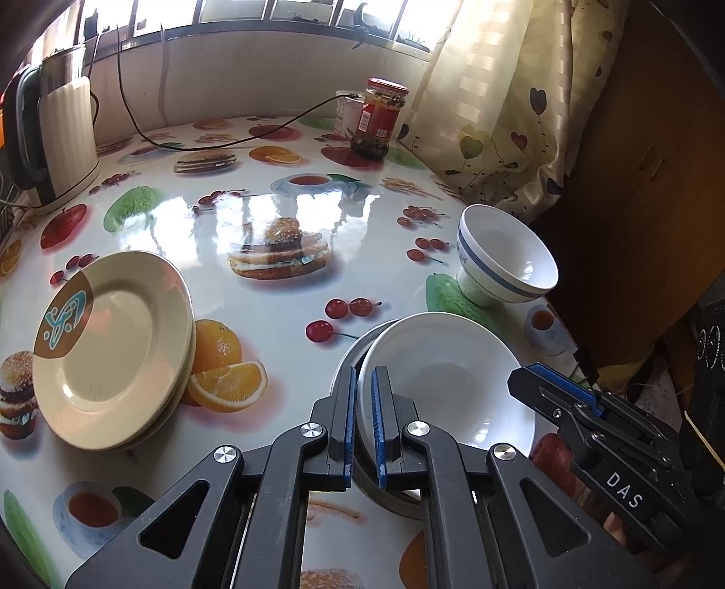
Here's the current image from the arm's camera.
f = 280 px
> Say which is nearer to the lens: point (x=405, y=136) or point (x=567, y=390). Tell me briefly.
point (x=567, y=390)
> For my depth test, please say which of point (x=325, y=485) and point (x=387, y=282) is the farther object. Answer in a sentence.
It's point (x=387, y=282).
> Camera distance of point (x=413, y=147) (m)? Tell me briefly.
Roughly 0.541 m from the viewpoint.
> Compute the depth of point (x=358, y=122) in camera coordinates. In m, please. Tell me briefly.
0.415 m, roughly.
